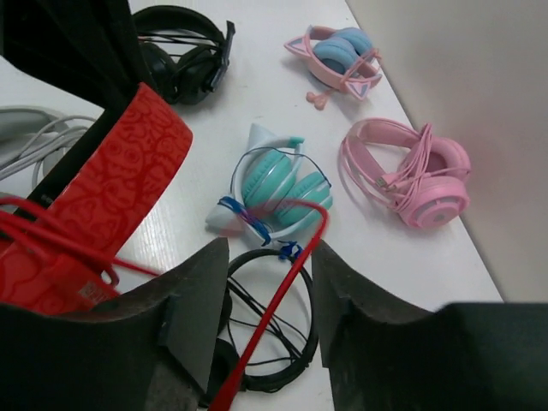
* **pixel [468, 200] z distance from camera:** 516 mm
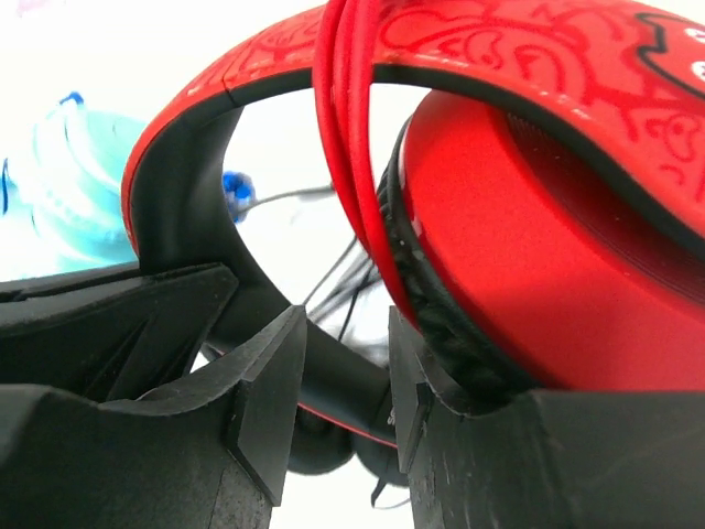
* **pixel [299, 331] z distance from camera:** 139 mm
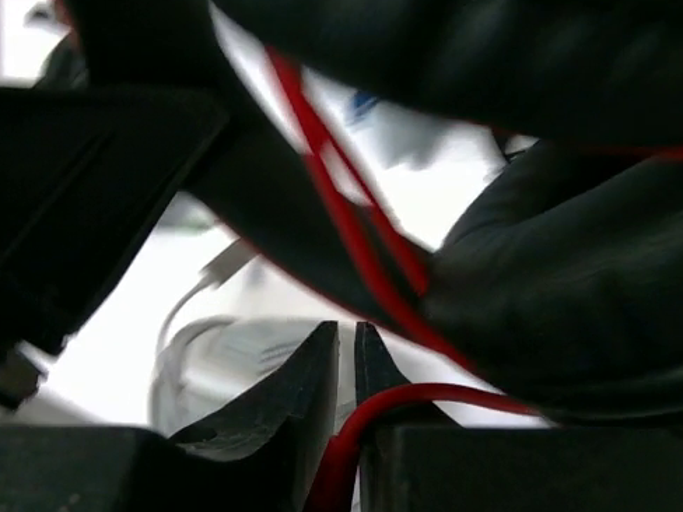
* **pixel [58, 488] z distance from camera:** 33 mm
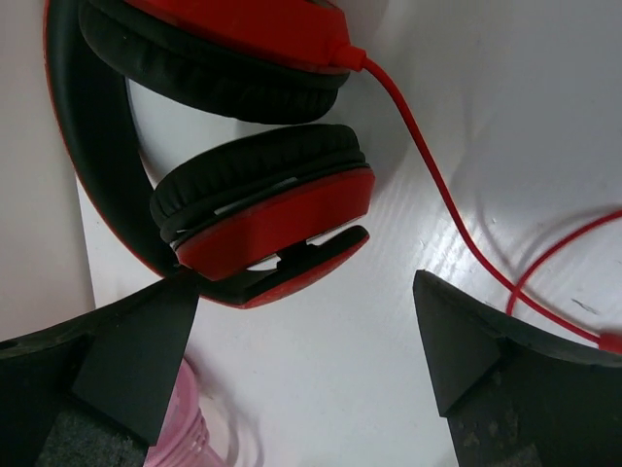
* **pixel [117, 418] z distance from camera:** 91 mm
